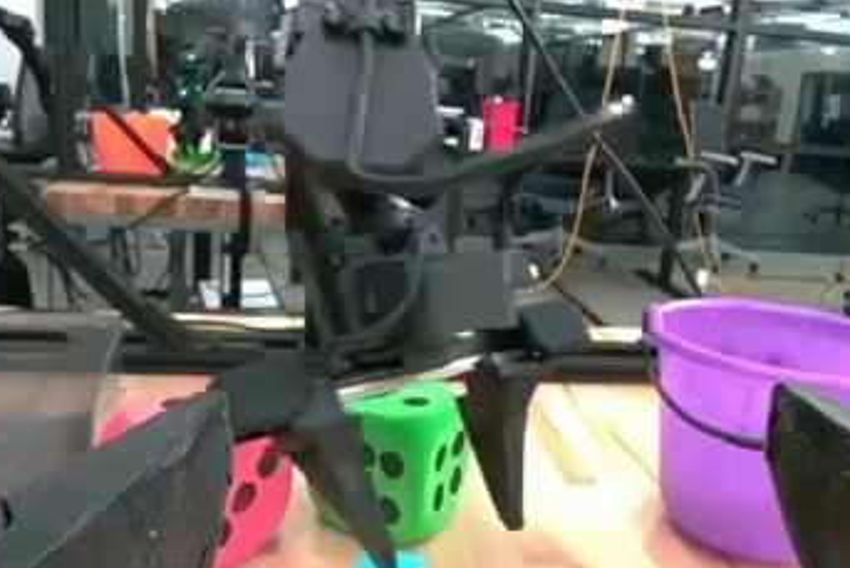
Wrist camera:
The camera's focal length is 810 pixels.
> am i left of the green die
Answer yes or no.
no
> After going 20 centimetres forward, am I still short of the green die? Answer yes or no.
yes
